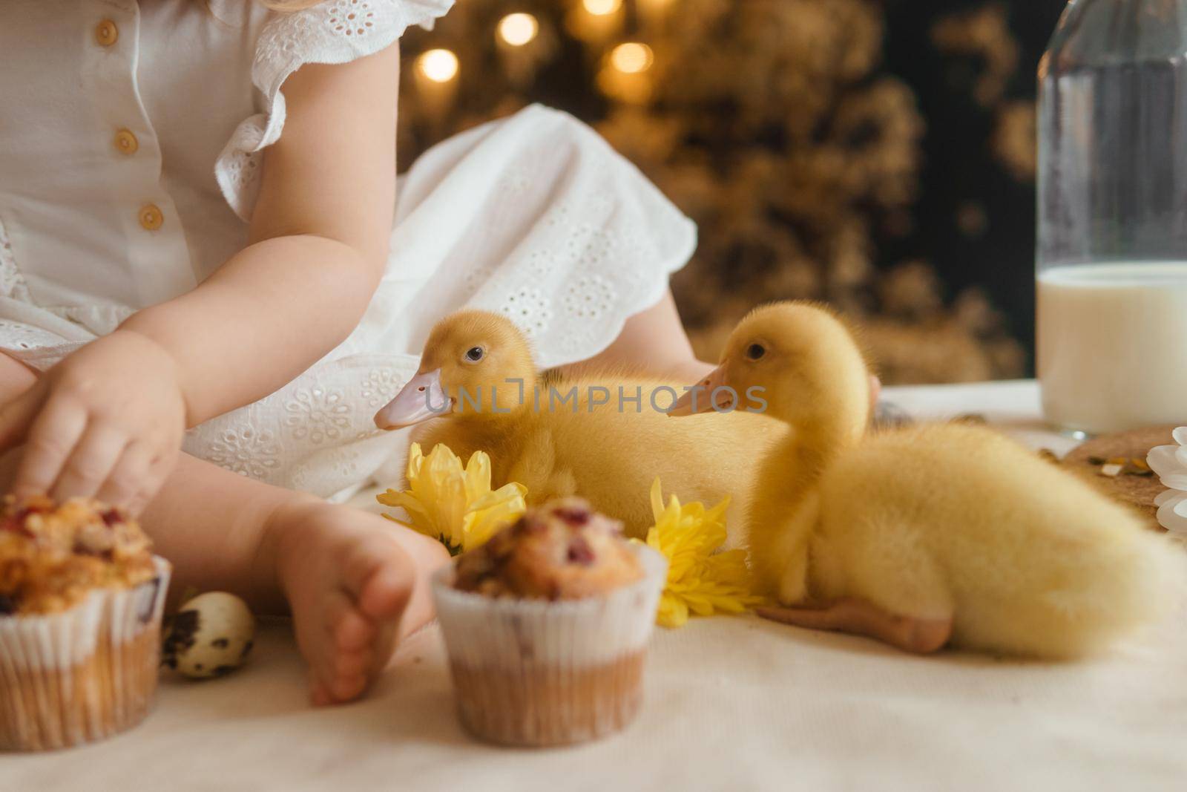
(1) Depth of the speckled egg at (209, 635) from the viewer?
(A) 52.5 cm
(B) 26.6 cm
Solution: (A)
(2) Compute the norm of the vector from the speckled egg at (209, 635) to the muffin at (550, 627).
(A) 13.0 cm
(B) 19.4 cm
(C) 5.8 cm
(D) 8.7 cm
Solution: (A)
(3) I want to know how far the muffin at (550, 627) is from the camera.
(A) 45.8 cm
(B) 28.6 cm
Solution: (A)
